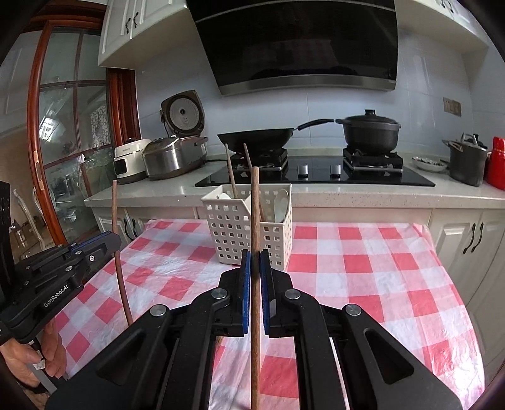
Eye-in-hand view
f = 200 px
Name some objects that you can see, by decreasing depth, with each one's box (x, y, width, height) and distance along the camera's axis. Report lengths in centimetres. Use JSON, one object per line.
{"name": "white rice cooker", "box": [114, 139, 37, 45], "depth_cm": 88.6}
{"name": "silver rice cooker", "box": [142, 90, 66, 89], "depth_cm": 84.1}
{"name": "black gas stove", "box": [195, 148, 240, 39], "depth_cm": 70.1}
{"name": "black frying pan", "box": [218, 119, 117, 34], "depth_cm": 65.8}
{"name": "black cooking pot with lid", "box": [336, 109, 65, 46], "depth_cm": 54.2}
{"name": "white spoon", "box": [274, 189, 15, 34], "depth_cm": 37.0}
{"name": "white plastic utensil basket", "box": [202, 184, 90, 86], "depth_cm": 34.1}

